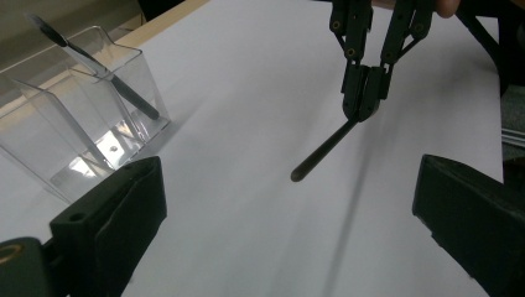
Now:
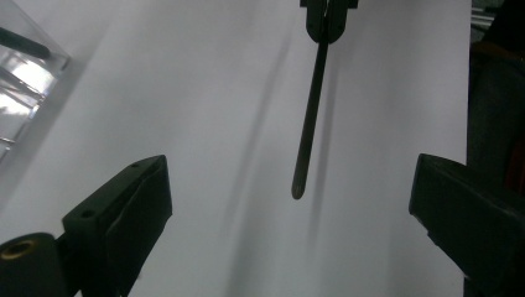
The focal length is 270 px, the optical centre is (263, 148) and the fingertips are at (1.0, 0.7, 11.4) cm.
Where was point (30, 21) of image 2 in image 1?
[156, 91]
